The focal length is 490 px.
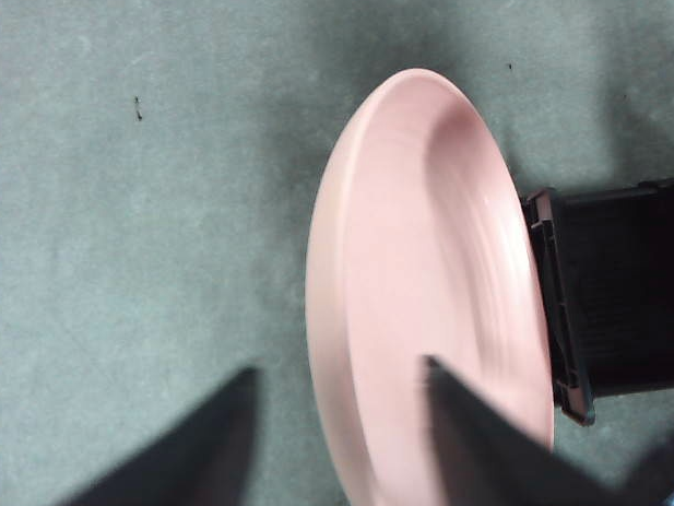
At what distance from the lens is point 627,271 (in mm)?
283

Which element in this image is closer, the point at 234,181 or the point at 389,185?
the point at 389,185

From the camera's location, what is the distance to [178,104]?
31.9cm

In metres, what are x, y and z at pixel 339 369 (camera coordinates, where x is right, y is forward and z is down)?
(0.001, 0.130, 0.031)

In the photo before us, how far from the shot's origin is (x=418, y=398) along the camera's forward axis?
20.5 centimetres

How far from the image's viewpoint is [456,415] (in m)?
0.092

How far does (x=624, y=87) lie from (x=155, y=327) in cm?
32.3

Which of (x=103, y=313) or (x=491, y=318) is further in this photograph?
(x=103, y=313)

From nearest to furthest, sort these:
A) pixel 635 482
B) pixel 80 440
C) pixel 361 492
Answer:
pixel 361 492
pixel 635 482
pixel 80 440

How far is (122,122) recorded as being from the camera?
0.320 m

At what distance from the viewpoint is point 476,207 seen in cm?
25.5

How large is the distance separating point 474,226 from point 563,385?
88mm

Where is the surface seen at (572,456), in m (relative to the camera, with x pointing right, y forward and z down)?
(0.136, 0.286, 0.117)

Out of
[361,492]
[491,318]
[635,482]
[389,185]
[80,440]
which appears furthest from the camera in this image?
[80,440]

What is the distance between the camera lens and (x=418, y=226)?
0.233 meters

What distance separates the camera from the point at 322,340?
0.443 feet

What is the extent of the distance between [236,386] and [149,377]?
0.223m

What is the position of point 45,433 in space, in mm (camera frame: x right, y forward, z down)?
(-177, 304, 109)

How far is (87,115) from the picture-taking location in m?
0.322

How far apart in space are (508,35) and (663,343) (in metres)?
0.205

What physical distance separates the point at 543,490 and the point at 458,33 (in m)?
0.302
